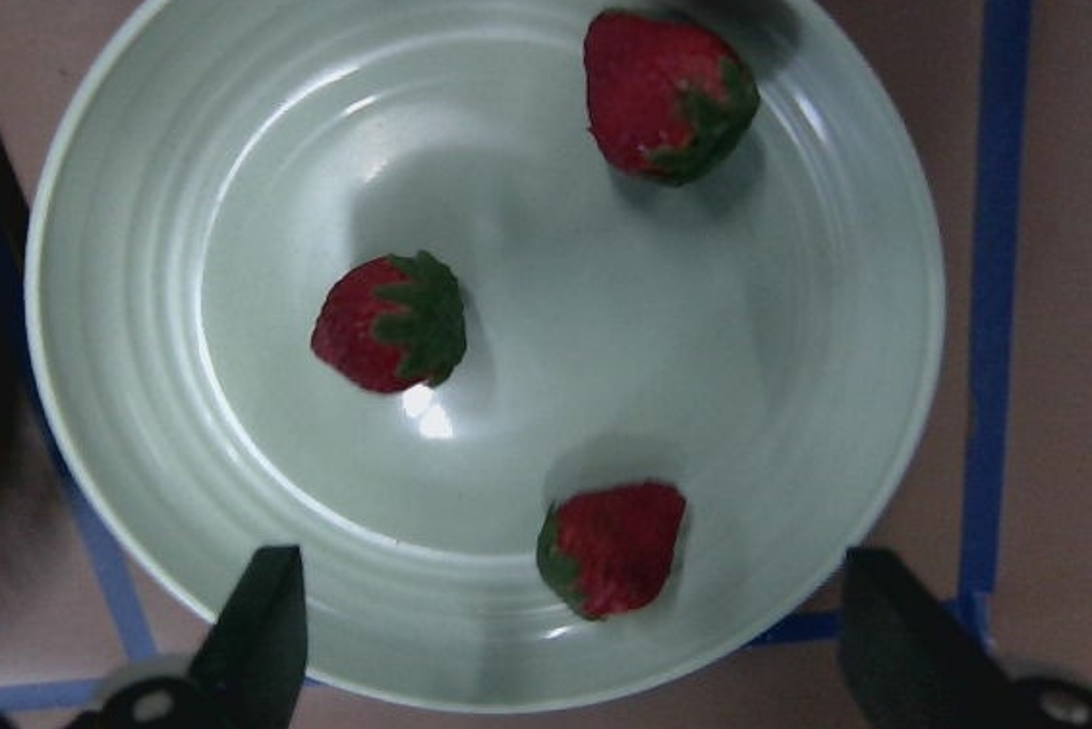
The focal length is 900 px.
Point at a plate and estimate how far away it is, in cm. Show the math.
Position in the image: (350, 86)
Edges: (28, 290), (942, 290)
Apparent size = 942 − 28 = 914 px
Real size ≈ 19.2 cm
Distance = focal length × real size ÷ apparent size = 900 × 19.2 ÷ 914 = 18.9 cm
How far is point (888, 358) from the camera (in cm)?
20.3
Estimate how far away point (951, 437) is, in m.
0.230
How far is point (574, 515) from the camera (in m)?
0.217
